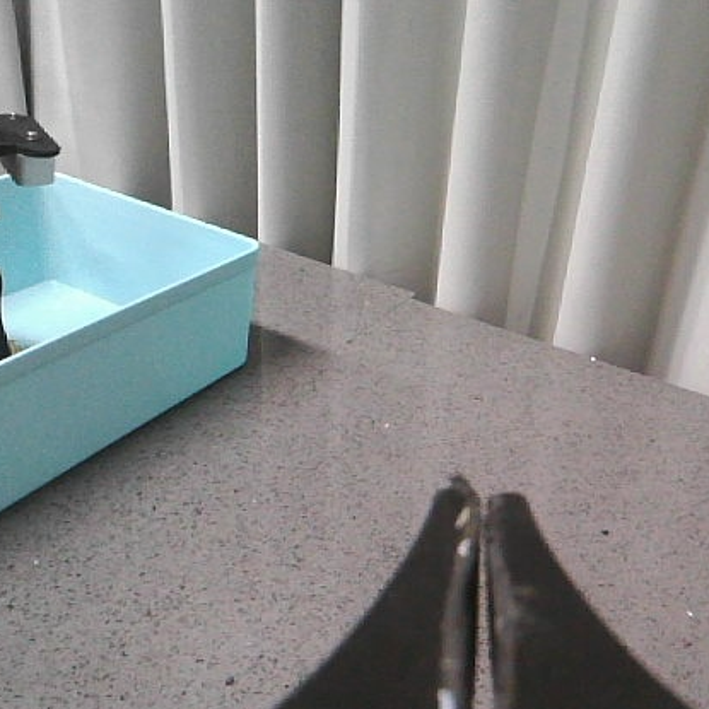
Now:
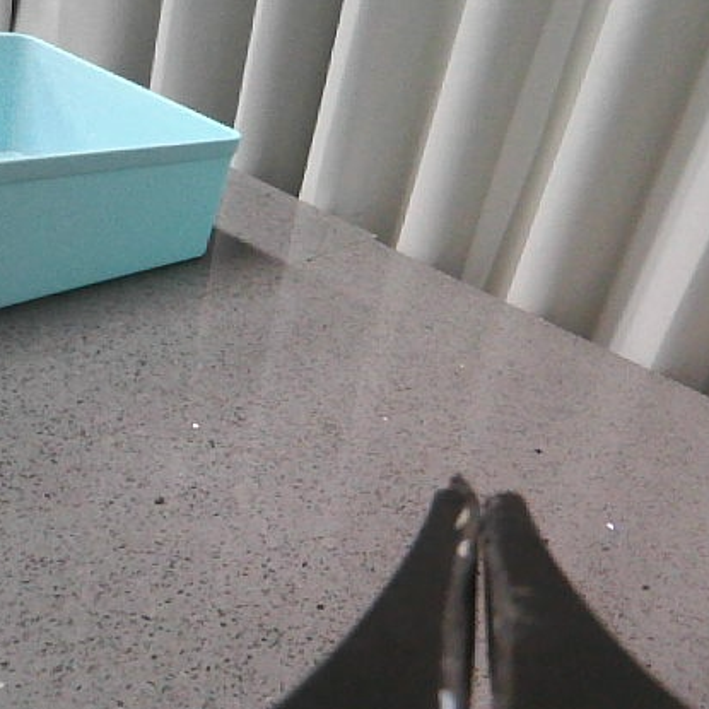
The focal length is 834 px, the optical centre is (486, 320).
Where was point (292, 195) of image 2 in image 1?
[326, 263]
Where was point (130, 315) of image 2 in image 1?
[181, 454]
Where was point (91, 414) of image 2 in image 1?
[154, 587]
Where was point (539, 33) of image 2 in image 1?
[542, 69]
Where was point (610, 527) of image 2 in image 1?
[689, 614]
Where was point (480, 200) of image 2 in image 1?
[512, 244]
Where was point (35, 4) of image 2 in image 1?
[48, 108]
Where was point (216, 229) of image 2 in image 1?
[254, 326]
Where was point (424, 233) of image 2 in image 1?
[460, 285]
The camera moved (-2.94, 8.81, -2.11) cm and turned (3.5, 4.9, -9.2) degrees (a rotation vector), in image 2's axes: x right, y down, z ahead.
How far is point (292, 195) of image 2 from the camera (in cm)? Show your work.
In image 1: (326, 263)
Lens distortion: small
With the camera's turn undone = (326, 263) rotated by (-3.5, -4.9, 9.2) degrees = (259, 282)
Shift in y = 282 - 195 = 87 px
Pixels from centre = 282 - 320 = -38 px
Depth = (focal length × move down - pixels from centre × move ahead) / shift = (834 × 8.81 - (-38) × (-2.11)) / 87 = (7347.54 - 80.18) / 87 = 7267.36 / 87 = 83.5 cm
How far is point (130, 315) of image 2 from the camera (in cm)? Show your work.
In image 1: (181, 454)
Lens distortion: small
With the camera's turn undone = (181, 454) rotated by (-3.5, -4.9, 9.2) degrees = (71, 454)
Shift in y = 454 - 315 = 139 px
Pixels from centre = 454 - 320 = 134 px
Depth = (focal length × move down - pixels from centre × move ahead) / shift = (834 × 8.81 - 134 × (-2.11)) / 139 = (7347.54 - (-282.74)) / 139 = 7630.28 / 139 = 54.9 cm
